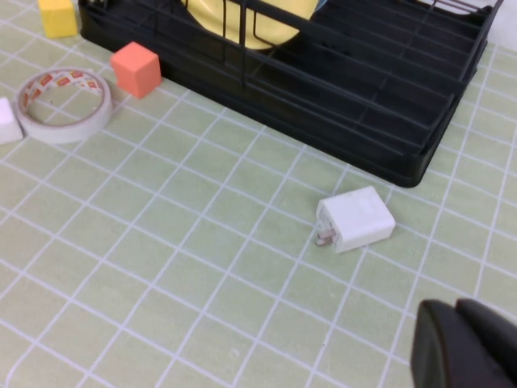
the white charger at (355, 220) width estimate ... 6.8 centimetres.
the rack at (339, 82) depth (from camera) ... 55.3 centimetres.
